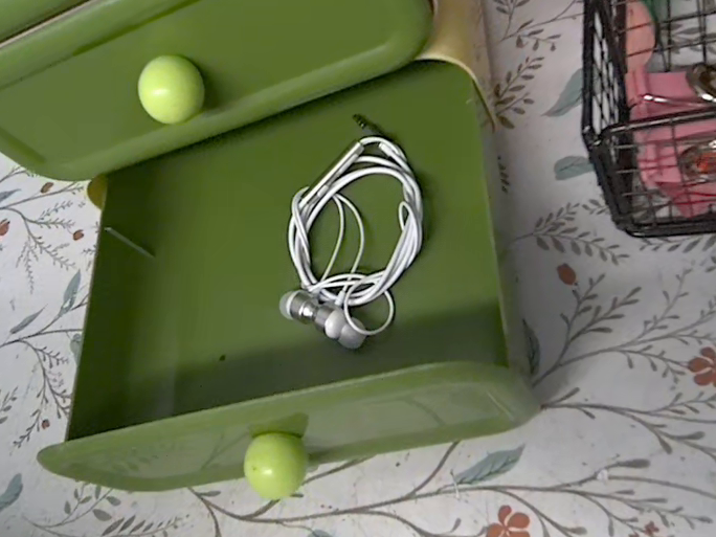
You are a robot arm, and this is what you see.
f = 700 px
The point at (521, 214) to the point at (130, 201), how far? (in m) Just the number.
0.201
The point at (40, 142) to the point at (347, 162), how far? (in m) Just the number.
0.135
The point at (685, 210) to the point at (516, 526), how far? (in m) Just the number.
0.130
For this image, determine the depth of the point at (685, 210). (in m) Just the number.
0.269
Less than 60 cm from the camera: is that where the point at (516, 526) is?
Yes
